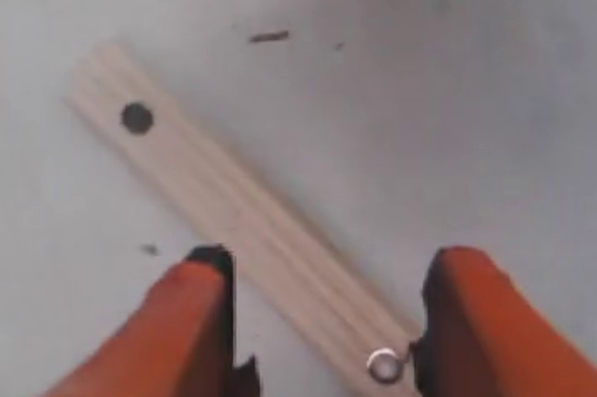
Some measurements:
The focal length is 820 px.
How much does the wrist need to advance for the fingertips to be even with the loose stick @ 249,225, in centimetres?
6.1 cm from the fingertips.
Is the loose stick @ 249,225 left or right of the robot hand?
I'd say left.
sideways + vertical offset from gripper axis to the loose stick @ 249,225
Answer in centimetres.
The gripper should go 1.9 cm left and 2.2 cm down.
